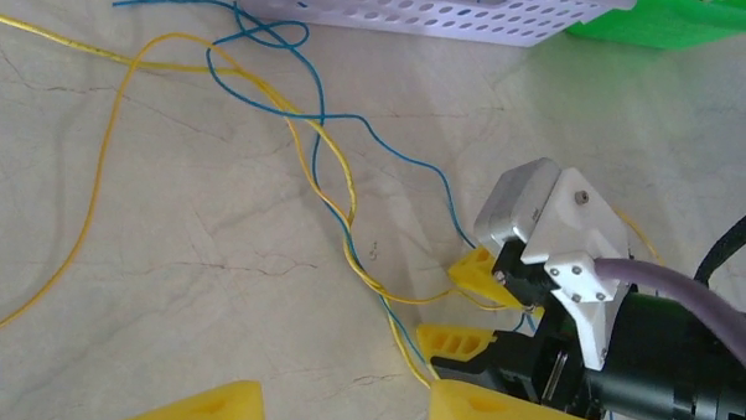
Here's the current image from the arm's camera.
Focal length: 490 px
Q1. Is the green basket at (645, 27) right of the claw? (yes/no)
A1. Yes

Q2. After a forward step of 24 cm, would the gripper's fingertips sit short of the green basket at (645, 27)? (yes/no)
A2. Yes

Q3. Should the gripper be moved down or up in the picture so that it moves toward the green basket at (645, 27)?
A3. Up

